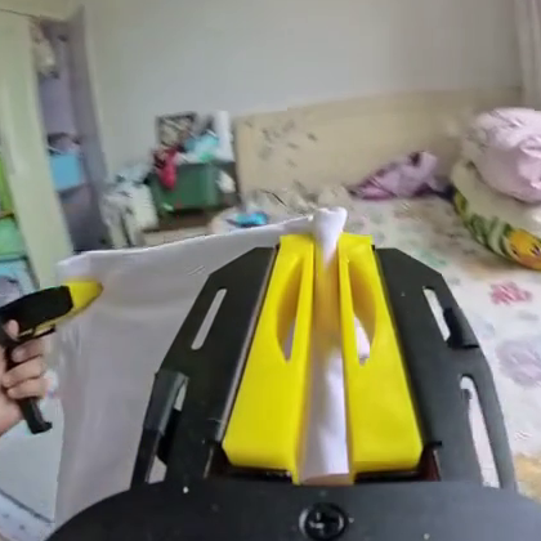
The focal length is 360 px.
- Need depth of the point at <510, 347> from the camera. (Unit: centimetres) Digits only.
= 76.3
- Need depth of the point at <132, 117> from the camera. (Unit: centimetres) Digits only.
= 282.8
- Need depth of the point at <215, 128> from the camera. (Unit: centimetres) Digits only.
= 261.5
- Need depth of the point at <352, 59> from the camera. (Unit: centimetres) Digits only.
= 222.0
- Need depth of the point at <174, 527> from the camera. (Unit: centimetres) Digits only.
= 4.8
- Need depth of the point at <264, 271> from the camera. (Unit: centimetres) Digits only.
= 10.2
